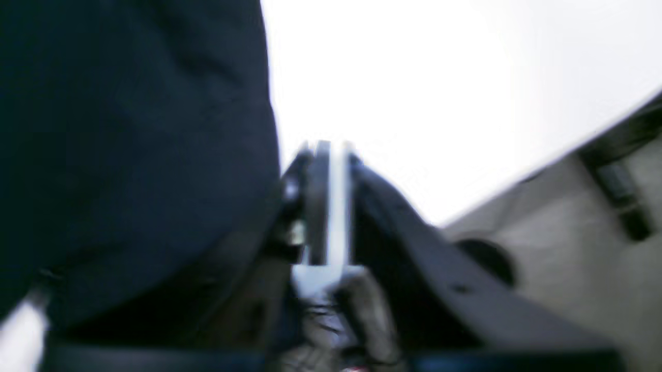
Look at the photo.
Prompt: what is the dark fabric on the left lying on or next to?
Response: next to the bright white surface

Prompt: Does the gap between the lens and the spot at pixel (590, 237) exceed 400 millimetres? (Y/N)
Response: Y

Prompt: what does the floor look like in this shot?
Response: it's a plain grey floor, pretty blurry, with some dark things on it.

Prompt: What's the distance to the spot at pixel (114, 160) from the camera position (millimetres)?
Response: 187

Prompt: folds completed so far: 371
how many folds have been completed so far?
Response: 371 folds have been completed so far.

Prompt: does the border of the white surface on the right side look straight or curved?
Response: it looks mostly straight, running diagonally.

